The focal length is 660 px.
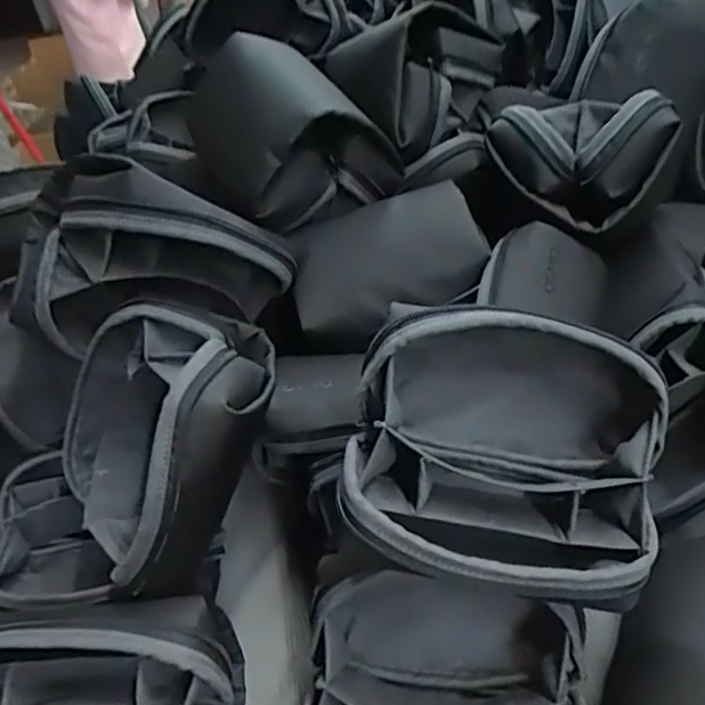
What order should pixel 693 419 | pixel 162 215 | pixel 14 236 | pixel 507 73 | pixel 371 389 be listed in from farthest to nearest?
pixel 507 73 > pixel 14 236 > pixel 693 419 > pixel 162 215 > pixel 371 389

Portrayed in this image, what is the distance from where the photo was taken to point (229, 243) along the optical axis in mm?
453

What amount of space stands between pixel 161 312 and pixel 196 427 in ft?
0.335

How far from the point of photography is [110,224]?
0.419 metres

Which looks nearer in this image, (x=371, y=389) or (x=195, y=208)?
(x=371, y=389)

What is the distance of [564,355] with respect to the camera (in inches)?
14.49

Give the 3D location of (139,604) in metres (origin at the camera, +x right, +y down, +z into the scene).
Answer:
(-0.132, 0.156, 0.408)

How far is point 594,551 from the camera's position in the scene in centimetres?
32.9

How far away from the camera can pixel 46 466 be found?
0.547 metres

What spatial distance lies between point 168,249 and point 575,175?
29.9cm

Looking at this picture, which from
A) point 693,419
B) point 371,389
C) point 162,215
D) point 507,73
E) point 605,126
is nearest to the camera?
point 371,389

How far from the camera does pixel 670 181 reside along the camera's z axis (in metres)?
0.632

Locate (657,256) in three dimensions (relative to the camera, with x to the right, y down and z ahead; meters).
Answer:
(0.248, -0.078, 0.528)

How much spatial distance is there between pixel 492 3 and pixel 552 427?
0.447m

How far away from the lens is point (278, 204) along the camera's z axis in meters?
0.533

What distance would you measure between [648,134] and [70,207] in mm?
398

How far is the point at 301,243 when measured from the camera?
1.825 ft

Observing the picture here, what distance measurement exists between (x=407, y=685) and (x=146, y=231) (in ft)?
1.089

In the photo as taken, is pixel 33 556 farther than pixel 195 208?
Yes

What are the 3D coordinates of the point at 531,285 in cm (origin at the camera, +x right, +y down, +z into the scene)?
(13.1, -4.9, 48.0)

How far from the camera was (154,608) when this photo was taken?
401 millimetres

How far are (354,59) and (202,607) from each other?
20.69 inches

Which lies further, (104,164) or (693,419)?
(693,419)
